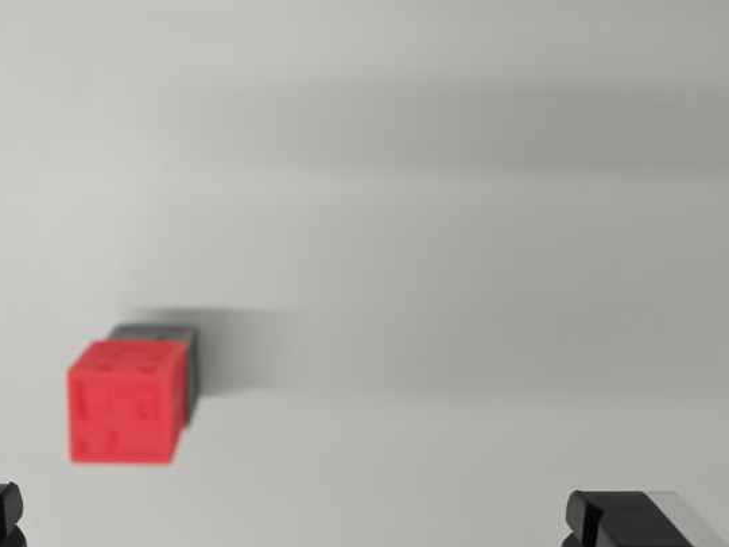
the red cube - width (centimetres): 6.7
